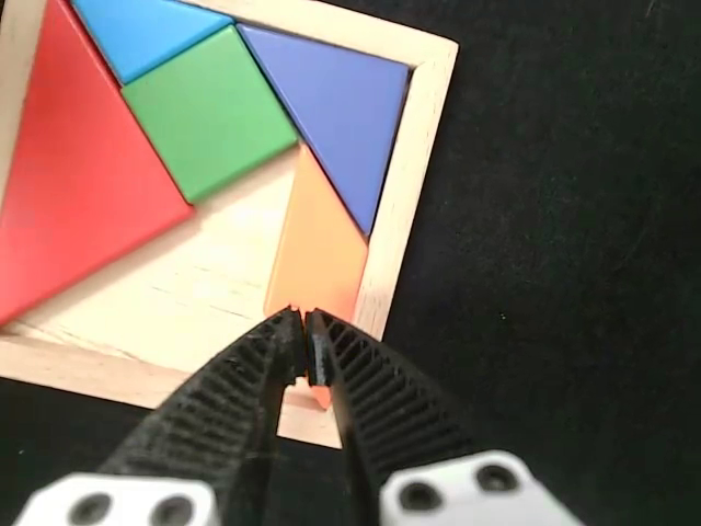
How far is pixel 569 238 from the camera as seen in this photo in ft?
0.50

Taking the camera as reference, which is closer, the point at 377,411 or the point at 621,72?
the point at 377,411

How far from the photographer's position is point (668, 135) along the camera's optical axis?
5.99 inches

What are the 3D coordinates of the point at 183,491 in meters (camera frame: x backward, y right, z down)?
(-0.073, -0.024, 0.035)

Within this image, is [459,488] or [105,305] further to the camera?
[105,305]

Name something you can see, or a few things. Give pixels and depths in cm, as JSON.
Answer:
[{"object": "wooden tray", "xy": [405, 164], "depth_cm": 14.4}]

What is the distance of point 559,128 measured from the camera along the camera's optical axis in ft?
0.49

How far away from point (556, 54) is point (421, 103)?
0.04 meters

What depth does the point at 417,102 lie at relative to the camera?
0.14 m

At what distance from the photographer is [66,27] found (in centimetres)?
13.8

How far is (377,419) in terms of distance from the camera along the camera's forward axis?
9.1 cm

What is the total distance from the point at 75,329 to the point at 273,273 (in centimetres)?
6.2

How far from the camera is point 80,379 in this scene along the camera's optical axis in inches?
5.83

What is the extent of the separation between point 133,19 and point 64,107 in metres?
0.03

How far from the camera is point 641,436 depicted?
15.9cm

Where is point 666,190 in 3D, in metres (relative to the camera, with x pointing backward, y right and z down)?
(-0.153, 0.099, -0.020)

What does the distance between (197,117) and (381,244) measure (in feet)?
0.21
